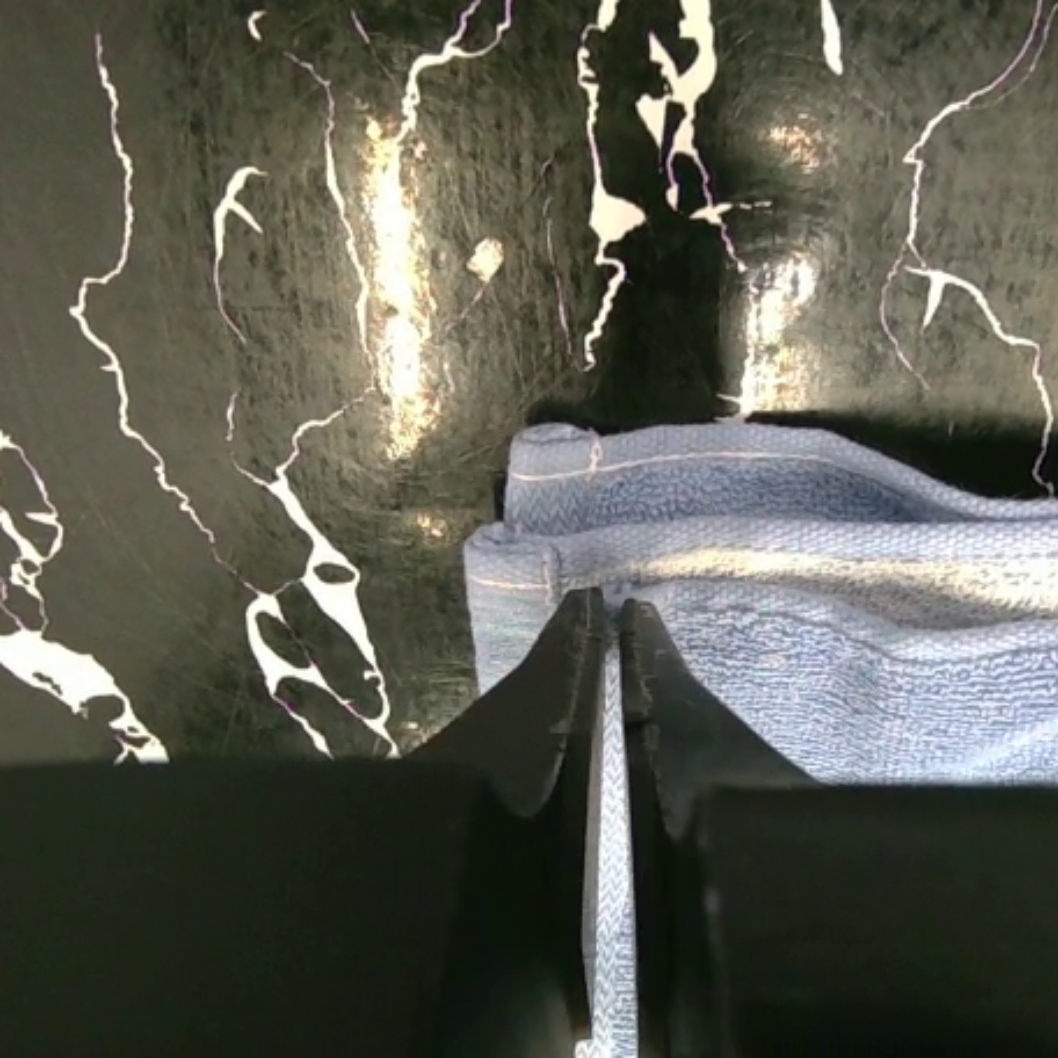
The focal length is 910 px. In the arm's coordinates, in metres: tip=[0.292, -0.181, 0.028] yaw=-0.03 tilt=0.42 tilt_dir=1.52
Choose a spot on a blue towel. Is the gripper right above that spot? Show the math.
Blue towel: pixel (910, 629)
Going straight down, the gripper lands at: (615, 626)
Offset right in the picture ~ 0.050 m
Offset up in the picture ~ -0.001 m
Picture right, in the arm's axes = (cos(yaw), sin(yaw)) = (cos(-0.03), sin(-0.03)) = (1.000, -0.030)
Picture up, in the arm's axes = (-sin(yaw), cos(yaw)) = (0.030, 1.000)
Move = offset right * picture right + offset up * picture up = 0.050 * (1.000, -0.030) + (-0.001) * (0.030, 1.000) = (0.050, -0.003) m
Goal = tip + move = (0.292, -0.181) + (0.050, -0.003) = (0.342, -0.184) m
Distance to move = sqrt(0.050**2 + (-0.003)**2) = 0.050 m
Lined up (within 0.02 m)? 0.050 >= 0.02, so no
